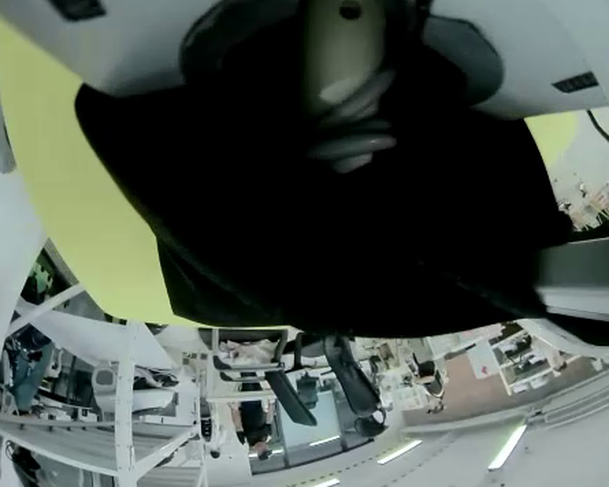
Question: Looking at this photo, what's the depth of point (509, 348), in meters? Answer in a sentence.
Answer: From the look of it, point (509, 348) is 2.50m from the camera.

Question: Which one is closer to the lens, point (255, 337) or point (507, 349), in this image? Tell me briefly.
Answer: Depth-wise, of point (255, 337) and point (507, 349), the nearer is point (255, 337).

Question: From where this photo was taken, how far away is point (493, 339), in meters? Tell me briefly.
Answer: The depth of point (493, 339) is 2.86m.

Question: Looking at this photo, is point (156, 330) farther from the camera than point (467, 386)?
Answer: no

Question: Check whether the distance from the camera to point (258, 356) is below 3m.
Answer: yes

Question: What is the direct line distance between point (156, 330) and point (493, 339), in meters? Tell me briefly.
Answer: Point (156, 330) and point (493, 339) are 5.13m apart.

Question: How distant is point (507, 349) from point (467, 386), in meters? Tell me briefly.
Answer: Straight-line distance, point (467, 386) to point (507, 349): 1.52m.

